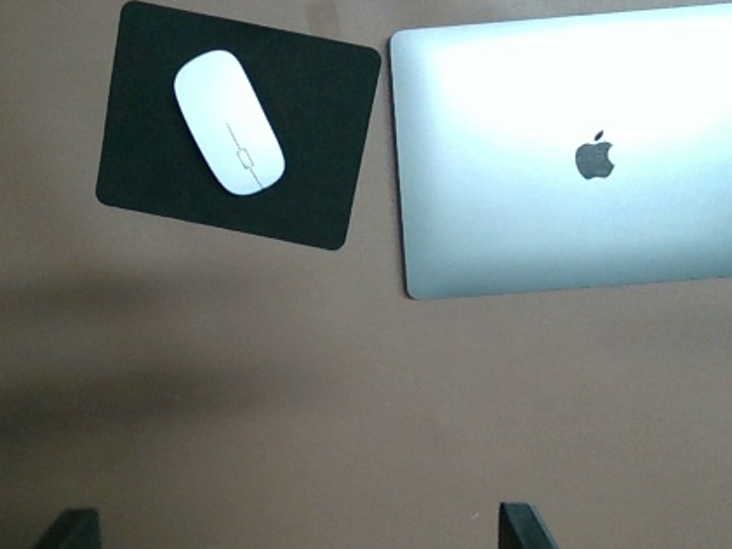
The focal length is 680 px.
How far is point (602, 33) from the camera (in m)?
0.507
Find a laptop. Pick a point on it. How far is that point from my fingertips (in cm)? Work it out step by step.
Where the fingertips would meet: pixel (304, 520), depth ≈ 16.4 cm
Laptop: pixel (581, 150), depth ≈ 52.2 cm
Ahead = object depth - fingertip depth = 52.2 - 16.4 = 35.8 cm
Right of the fingertips ≈ 19.3 cm
Down from the fingertips ≈ -15.2 cm
Total distance = sqrt(ahead^2 + right^2 + down^2) = sqrt(35.8^2 + 19.3^2 + (-15.2)^2) = 43.4 cm
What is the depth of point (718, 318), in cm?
54.8
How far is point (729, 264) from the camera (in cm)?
53.6
